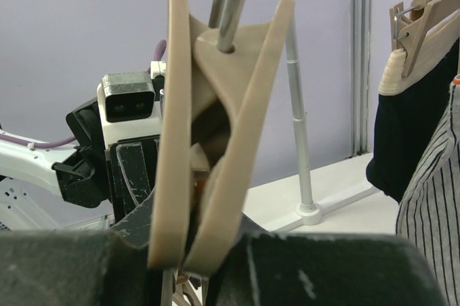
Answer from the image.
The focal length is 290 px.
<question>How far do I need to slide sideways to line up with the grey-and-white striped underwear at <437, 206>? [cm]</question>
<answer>right by 21.2 cm</answer>
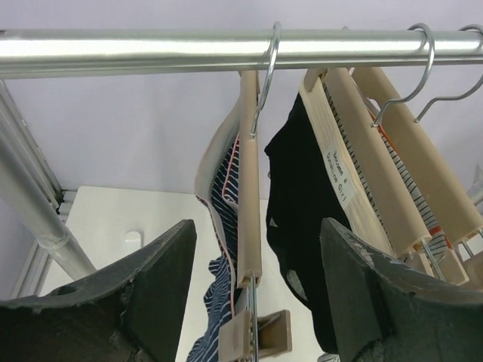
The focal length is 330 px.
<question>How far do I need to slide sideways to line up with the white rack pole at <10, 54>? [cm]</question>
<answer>left by 9.9 cm</answer>
